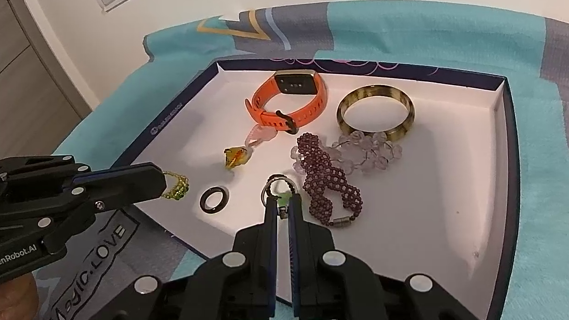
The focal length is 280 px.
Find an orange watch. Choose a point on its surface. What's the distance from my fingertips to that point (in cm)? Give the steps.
Where the fingertips would meet: pixel (282, 213), depth ~ 12.9 cm
Orange watch: pixel (307, 82), depth ~ 24.9 cm
Forward = object depth - fingertip depth = 24.9 - 12.9 = 12.0 cm
Right of the fingertips ~ 2.4 cm
Down from the fingertips ~ -8.5 cm
Distance = sqrt(forward**2 + right**2 + down**2) = sqrt(12.0**2 + 2.4**2 + (-8.5)**2) = 14.9 cm
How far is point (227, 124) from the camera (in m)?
0.268
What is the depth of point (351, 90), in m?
0.240
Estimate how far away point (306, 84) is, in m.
0.251
